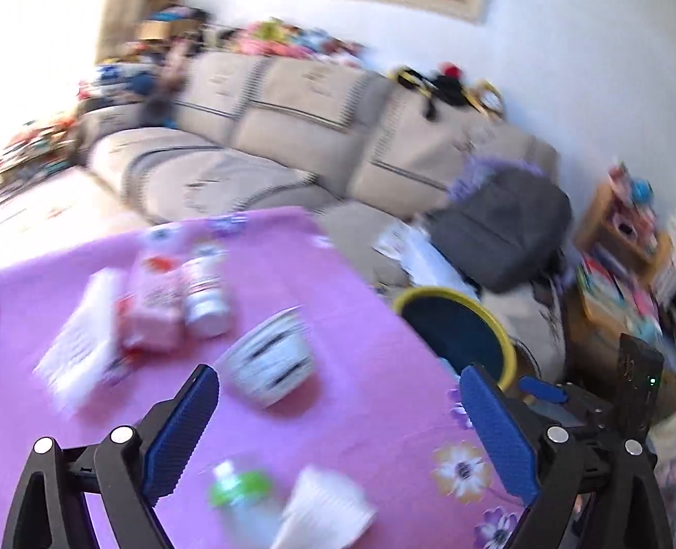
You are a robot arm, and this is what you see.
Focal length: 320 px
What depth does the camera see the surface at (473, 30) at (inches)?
~41.7 inches

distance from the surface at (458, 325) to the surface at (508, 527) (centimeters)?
~41.0 centimeters

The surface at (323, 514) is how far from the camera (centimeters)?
~15.9 centimeters

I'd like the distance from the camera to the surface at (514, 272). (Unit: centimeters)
~75.7 centimeters

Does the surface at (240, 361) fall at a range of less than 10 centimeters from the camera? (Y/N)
N

